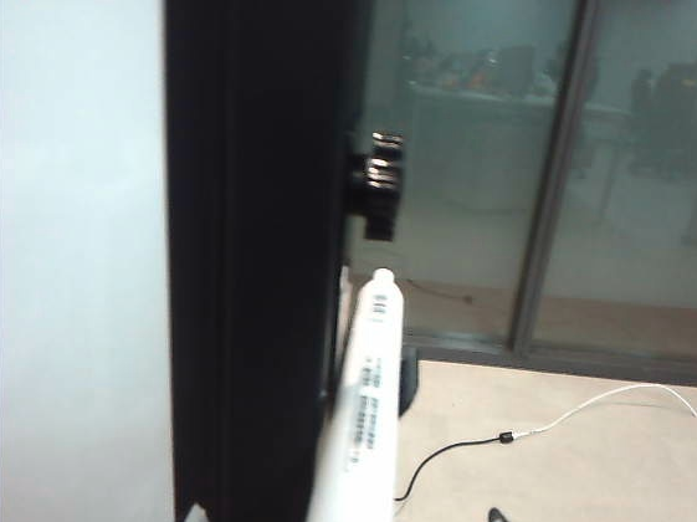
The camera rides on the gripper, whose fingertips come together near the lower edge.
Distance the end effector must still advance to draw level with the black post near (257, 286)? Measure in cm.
Roughly 3.1 centimeters.
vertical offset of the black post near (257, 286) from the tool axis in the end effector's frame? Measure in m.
The gripper should go 0.026 meters up.
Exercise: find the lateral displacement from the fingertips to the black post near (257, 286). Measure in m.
Close to 0.019 meters left.
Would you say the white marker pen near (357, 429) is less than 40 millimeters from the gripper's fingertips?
Yes.
